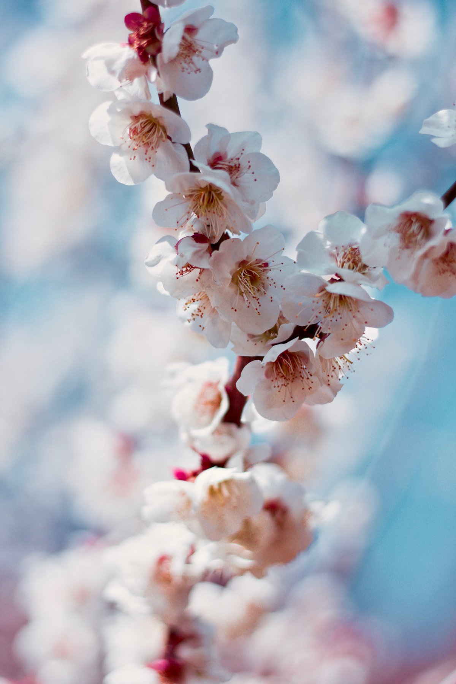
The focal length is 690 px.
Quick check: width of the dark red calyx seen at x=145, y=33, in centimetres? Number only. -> 0.9
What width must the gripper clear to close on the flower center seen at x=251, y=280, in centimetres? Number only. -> 1.0
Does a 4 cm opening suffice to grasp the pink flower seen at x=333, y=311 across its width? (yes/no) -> yes
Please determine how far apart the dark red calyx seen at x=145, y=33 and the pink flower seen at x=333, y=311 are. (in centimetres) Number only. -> 8.7
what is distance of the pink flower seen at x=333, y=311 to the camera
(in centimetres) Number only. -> 18.1
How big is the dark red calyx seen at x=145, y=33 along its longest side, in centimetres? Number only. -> 1.3
